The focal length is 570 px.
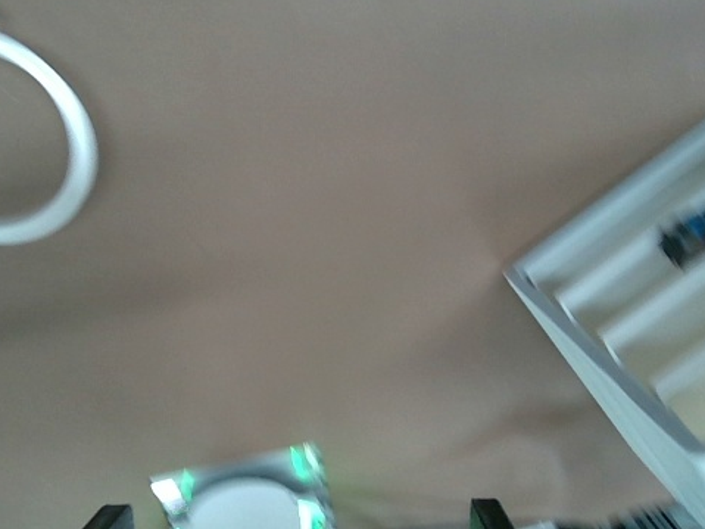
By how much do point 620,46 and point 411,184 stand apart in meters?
0.222

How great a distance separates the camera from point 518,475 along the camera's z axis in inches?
29.89

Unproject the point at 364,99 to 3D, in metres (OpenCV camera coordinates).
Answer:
(0.010, -0.142, 0.501)

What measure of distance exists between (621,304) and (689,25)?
0.259 m

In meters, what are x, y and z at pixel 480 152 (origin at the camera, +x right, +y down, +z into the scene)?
(0.120, -0.104, 0.545)

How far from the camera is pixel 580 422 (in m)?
0.736

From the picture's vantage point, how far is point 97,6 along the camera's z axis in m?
0.433

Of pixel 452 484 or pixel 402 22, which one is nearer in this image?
pixel 402 22

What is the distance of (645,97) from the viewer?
55.4 centimetres

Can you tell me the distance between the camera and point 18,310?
0.520m

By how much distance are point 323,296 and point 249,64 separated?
22.9cm

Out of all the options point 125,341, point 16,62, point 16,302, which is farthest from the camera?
point 125,341

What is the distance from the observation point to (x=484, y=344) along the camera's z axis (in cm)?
64.6

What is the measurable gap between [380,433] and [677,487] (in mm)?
314

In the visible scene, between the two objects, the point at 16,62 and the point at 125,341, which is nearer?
the point at 16,62

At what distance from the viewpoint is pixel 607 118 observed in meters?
0.556

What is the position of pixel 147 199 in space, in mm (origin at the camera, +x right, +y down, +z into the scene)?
(-180, -57, 501)

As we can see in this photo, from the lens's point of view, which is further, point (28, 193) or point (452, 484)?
point (452, 484)

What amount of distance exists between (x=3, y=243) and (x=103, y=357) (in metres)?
0.142

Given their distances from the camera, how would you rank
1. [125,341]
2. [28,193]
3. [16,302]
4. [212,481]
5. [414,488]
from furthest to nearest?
[414,488] > [212,481] > [125,341] > [16,302] > [28,193]

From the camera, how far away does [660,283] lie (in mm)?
504

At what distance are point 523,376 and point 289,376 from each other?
28.2 centimetres

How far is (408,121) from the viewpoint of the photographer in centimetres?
51.8
